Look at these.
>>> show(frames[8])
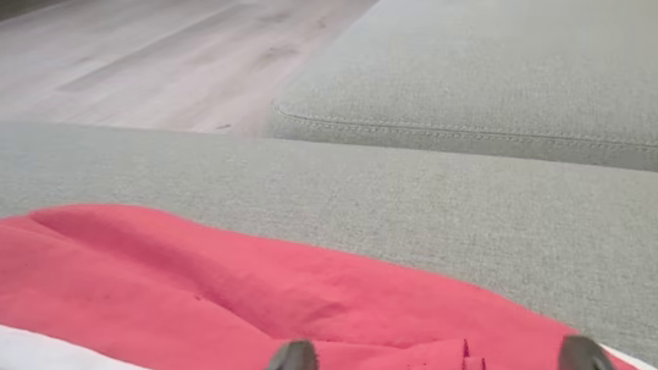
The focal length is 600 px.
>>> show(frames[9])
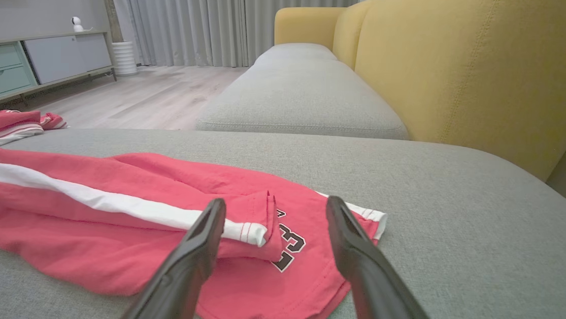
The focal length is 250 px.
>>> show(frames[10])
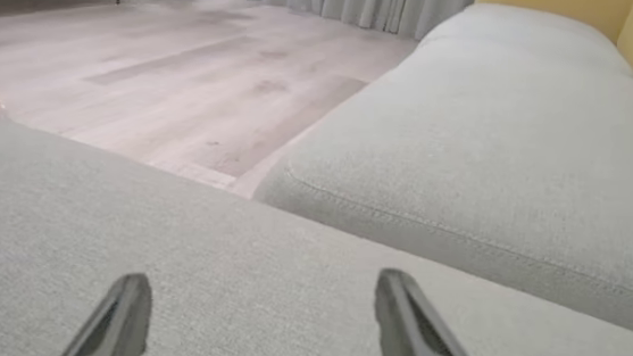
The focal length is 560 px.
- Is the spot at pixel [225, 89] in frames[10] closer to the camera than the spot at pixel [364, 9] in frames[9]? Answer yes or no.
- no
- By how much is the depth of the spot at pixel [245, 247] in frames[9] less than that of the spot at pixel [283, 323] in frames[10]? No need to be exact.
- 9 cm
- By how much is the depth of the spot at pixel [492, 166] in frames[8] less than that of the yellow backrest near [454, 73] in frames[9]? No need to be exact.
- 15 cm
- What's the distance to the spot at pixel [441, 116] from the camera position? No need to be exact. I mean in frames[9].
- roughly 58 cm
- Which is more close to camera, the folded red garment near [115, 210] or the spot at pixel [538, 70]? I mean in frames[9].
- the folded red garment near [115, 210]
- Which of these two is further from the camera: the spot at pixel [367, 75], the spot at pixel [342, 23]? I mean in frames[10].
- the spot at pixel [342, 23]
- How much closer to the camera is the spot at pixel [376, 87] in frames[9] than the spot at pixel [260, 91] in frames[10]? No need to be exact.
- 98 cm
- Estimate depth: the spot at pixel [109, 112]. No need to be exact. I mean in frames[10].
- roughly 156 cm
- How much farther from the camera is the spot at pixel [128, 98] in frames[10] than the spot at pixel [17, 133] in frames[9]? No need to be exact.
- 128 cm
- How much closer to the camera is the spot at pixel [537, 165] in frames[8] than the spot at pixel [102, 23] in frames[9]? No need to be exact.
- 252 cm
